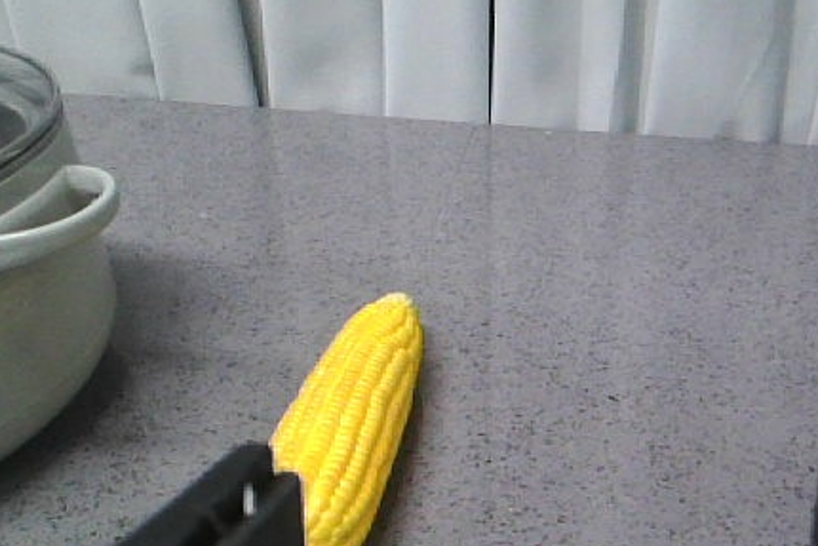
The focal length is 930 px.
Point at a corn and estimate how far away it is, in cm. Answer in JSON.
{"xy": [337, 438], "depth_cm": 37.4}
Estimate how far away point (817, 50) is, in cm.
74.1
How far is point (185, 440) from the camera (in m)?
0.438
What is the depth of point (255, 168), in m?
0.700
